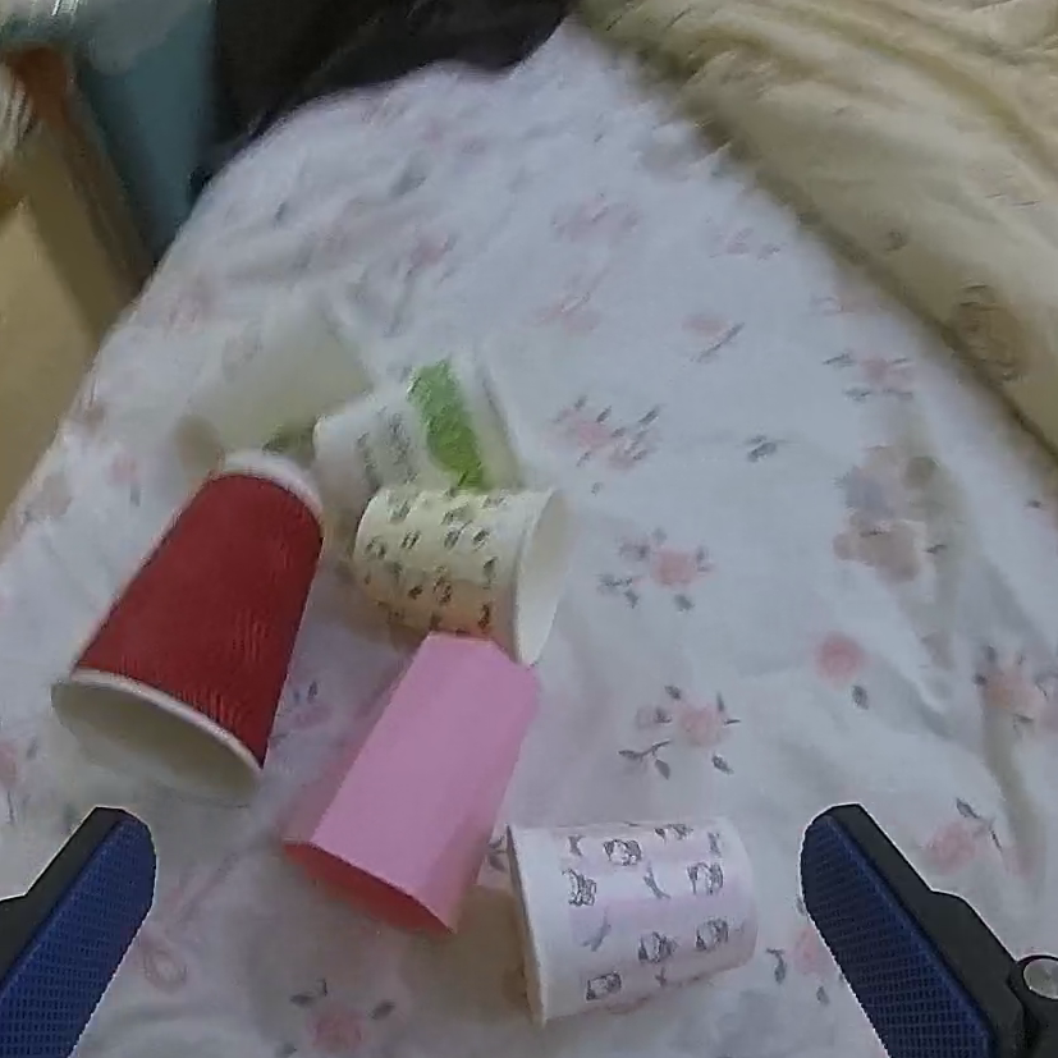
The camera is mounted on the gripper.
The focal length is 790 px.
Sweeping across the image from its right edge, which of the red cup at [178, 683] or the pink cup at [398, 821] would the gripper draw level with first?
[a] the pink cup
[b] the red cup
a
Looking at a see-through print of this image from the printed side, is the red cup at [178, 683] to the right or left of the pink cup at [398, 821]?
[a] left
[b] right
a
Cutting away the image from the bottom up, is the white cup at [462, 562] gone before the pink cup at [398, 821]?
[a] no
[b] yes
a
